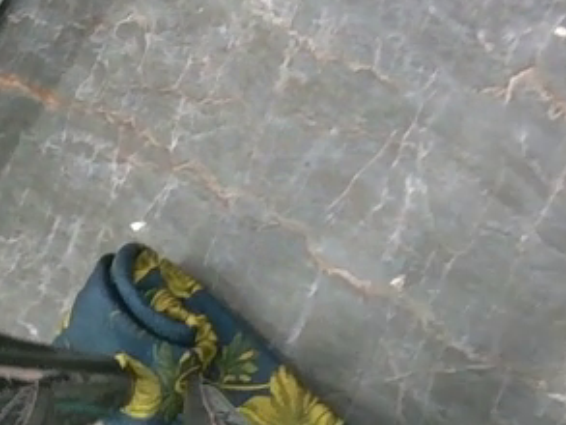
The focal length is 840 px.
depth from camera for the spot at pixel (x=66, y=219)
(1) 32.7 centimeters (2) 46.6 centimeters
1
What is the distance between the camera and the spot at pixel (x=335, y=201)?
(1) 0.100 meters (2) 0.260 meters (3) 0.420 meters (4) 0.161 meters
2
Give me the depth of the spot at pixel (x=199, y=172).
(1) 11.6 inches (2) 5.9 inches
1
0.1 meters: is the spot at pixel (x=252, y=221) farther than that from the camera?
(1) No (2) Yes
2
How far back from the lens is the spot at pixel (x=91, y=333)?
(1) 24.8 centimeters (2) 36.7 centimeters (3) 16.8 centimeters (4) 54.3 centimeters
1
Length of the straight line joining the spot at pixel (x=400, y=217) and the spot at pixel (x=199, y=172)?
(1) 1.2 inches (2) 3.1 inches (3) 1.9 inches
2
